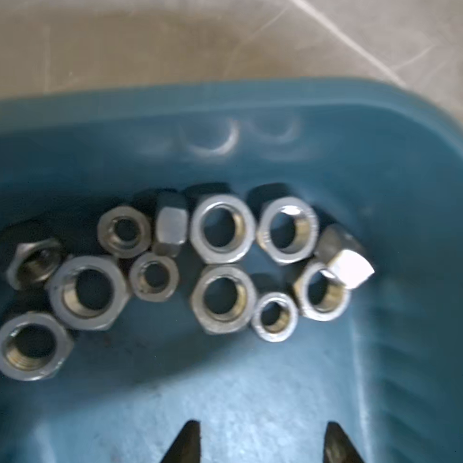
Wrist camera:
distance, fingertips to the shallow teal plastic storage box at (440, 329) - 2.8 inches
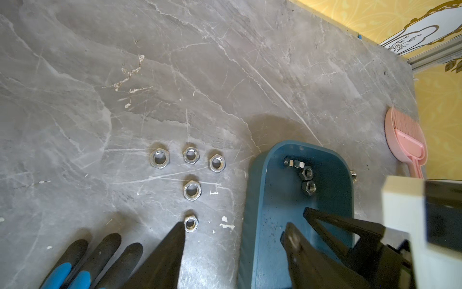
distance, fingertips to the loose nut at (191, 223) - 5.9 inches
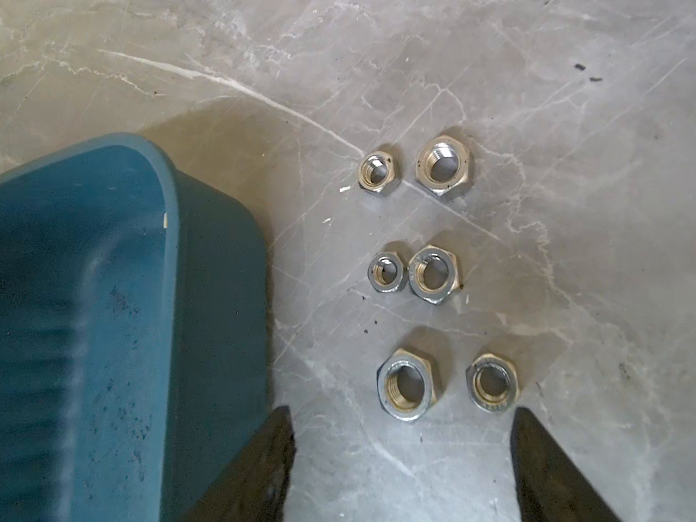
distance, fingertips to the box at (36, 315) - 9.2 inches
